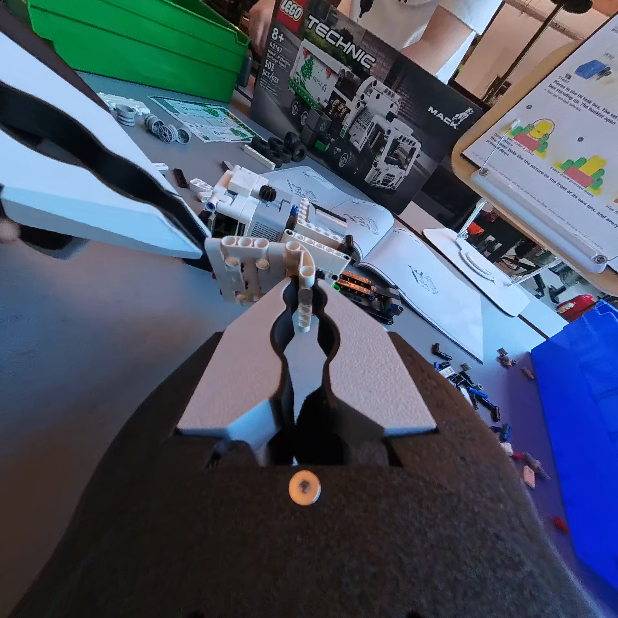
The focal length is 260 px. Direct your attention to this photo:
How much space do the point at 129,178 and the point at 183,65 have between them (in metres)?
0.446

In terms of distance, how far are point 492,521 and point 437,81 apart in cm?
53.9

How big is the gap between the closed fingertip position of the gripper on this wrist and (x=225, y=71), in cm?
51.7

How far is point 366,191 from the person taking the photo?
1.687ft

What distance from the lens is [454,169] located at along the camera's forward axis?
428mm

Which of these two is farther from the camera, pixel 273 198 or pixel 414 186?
pixel 414 186

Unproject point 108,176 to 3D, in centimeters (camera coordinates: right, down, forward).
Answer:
(-8.7, -5.8, 11.3)

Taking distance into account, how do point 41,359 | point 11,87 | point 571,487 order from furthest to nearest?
point 571,487, point 41,359, point 11,87

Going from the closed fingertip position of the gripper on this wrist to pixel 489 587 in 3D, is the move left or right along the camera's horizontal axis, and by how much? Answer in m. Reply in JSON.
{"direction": "right", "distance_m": 0.028}

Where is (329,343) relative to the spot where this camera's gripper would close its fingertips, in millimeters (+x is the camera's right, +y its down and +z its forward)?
(9, 29, -48)

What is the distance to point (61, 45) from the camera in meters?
0.307

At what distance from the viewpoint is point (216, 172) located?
32.5 centimetres

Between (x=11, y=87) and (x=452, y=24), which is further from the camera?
(x=452, y=24)

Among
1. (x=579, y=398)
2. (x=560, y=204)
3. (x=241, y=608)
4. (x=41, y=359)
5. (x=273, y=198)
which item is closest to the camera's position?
(x=241, y=608)

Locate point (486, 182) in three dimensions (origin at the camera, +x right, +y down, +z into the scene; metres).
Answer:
(0.268, -0.190, 0.392)

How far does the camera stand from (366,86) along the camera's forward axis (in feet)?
1.379

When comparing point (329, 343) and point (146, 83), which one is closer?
point (329, 343)

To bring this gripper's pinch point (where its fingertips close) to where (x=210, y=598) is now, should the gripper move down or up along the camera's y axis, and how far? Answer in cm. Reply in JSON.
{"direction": "down", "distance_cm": 5.7}

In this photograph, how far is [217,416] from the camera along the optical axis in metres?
0.067

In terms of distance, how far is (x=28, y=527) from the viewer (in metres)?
0.100

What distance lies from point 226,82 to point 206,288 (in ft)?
1.552

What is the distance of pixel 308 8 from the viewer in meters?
0.389

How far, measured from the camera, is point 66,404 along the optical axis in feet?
0.418

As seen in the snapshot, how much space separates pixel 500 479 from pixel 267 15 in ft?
2.623

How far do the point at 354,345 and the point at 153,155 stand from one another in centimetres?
33.2

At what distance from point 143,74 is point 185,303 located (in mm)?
415

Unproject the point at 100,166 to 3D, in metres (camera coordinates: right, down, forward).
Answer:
(-0.088, -0.060, 0.109)
